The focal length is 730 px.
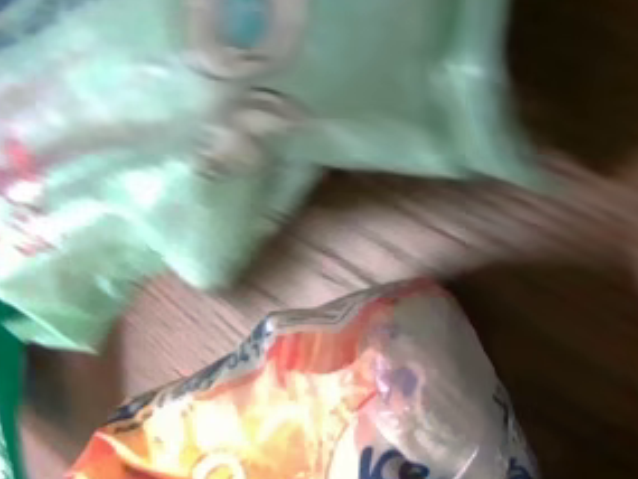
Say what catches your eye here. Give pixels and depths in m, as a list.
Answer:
- wipes pack [198, 70]: 0.075 m

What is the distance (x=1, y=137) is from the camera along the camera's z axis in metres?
0.098

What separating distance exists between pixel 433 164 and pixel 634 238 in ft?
0.084

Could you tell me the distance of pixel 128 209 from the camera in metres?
0.089

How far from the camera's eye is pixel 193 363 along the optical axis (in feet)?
0.498

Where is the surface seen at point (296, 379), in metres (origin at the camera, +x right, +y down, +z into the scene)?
(-0.002, 0.018, 0.096)

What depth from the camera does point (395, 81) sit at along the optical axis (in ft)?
0.218

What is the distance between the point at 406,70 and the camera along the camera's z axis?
0.216 feet

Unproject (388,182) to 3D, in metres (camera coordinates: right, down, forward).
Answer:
(0.010, -0.008, 0.105)

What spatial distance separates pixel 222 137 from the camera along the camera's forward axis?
0.249 ft

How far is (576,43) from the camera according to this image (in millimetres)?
80

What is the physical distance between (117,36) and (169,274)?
0.076 metres

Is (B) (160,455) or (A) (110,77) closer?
(A) (110,77)

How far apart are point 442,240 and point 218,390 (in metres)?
0.038

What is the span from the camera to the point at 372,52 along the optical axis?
0.066 m

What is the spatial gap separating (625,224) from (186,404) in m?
0.066

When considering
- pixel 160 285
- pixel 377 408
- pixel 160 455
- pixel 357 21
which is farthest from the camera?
pixel 160 285

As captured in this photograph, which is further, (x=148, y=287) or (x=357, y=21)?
(x=148, y=287)
